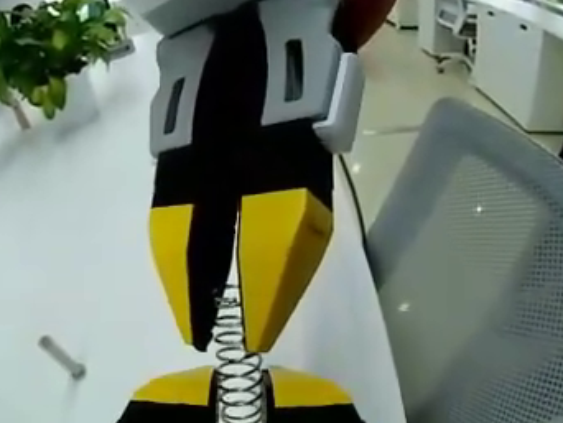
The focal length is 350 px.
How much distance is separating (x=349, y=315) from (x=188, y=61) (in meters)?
0.237

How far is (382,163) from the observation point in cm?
179.3

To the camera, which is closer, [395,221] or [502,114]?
[395,221]

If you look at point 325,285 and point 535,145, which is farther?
point 325,285

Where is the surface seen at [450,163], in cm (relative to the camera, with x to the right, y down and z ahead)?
(13.8, -3.8, 26.0)

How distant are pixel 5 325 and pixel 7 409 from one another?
110 mm

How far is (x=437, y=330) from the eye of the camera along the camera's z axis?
10.65 inches

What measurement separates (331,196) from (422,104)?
2509 millimetres

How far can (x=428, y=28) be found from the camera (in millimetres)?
2828

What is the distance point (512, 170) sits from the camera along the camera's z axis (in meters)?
0.208

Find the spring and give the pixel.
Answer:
[241, 371]

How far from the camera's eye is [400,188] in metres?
0.306

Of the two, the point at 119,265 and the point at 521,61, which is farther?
the point at 521,61

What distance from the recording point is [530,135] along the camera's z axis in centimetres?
185.7

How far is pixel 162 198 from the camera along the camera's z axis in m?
0.116

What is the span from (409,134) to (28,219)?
2.005 metres

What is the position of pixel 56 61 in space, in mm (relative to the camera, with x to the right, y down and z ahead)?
(-443, -305, 546)

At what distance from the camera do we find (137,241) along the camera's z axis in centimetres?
37.7
